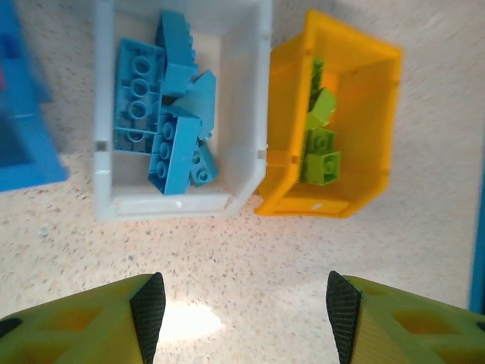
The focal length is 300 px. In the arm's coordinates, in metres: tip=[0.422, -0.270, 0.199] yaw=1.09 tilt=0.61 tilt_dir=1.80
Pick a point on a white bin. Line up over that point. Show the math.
White bin: pixel (163, 206)
Where the gripper would land: (155, 209)
Offset right in the image ≈ 0.006 m
Offset up in the image ≈ 0.002 m
Image right, in the arm's axes = (cos(yaw), sin(yaw)) = (cos(1.09), sin(1.09)) = (0.462, 0.887)
Image up, in the arm's axes = (-sin(yaw), cos(yaw)) = (-0.887, 0.462)
Move = offset right × image right + offset up × image up = 0.006 × (0.462, 0.887) + 0.002 × (-0.887, 0.462) = (0.001, 0.006) m
Goal = tip + move = (0.422, -0.270) + (0.001, 0.006) = (0.423, -0.264) m
Length of the move = √(0.001² + 0.006²) = 0.006 m
Lined up to begin with (within 0.02 m)? 0.006 < 0.02, so yes
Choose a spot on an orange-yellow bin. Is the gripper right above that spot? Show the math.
Orange-yellow bin: pixel (326, 206)
Where the gripper would land: (155, 209)
Offset right in the image ≈ 0.174 m
Offset up in the image ≈ -0.011 m
Image right, in the arm's axes = (cos(yaw), sin(yaw)) = (cos(1.09), sin(1.09)) = (0.462, 0.887)
Image up, in the arm's axes = (-sin(yaw), cos(yaw)) = (-0.887, 0.462)
Move = offset right × image right + offset up × image up = 0.174 × (0.462, 0.887) + (-0.011) × (-0.887, 0.462) = (0.090, 0.149) m
Goal = tip + move = (0.422, -0.270) + (0.090, 0.149) = (0.512, -0.121) m
Length of the move = √(0.090² + 0.149²) = 0.174 m
Lined up (within 0.02 m)? 0.174 ≥ 0.02, so no
